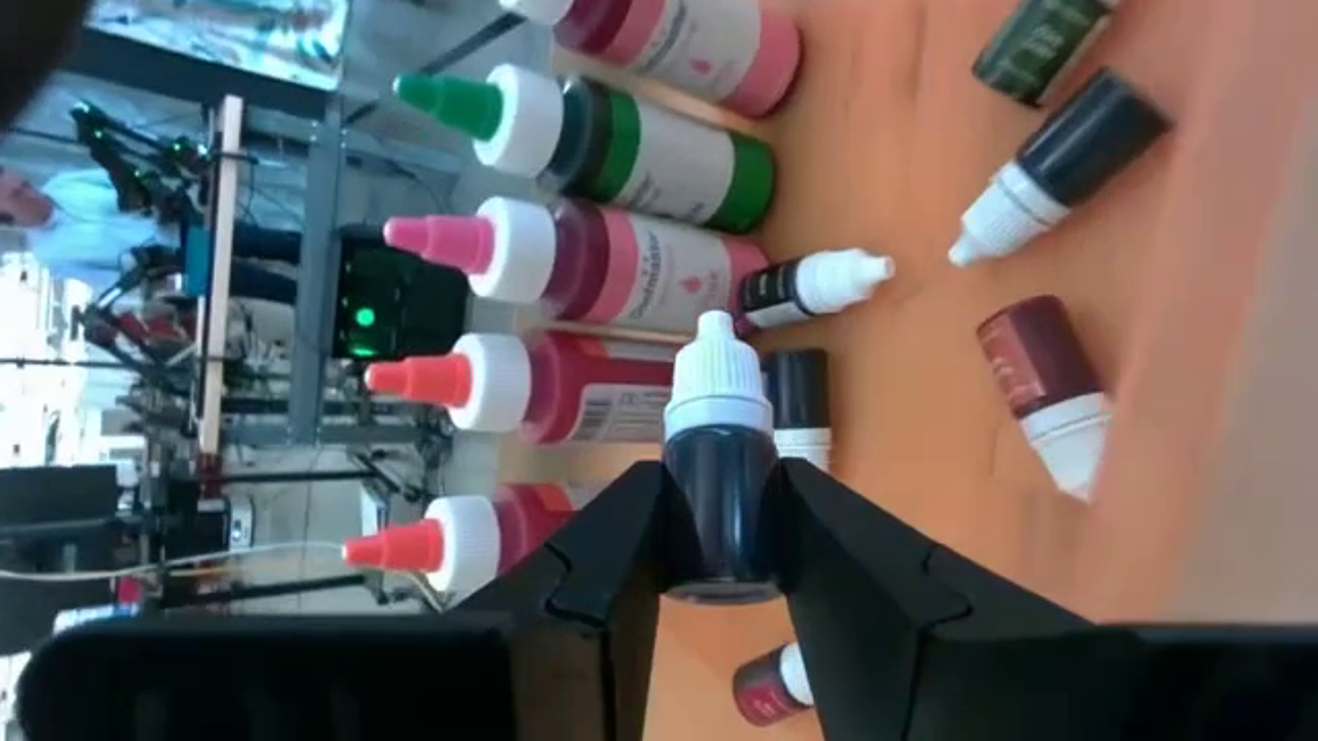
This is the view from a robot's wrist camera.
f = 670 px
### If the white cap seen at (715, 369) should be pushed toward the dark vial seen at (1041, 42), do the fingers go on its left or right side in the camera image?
left

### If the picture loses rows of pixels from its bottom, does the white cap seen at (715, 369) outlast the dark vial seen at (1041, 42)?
no

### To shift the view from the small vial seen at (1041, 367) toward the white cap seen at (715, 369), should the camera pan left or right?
left

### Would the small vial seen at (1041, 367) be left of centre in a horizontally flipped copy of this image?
yes

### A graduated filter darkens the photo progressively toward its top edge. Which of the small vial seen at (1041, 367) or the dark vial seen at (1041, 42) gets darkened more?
the dark vial

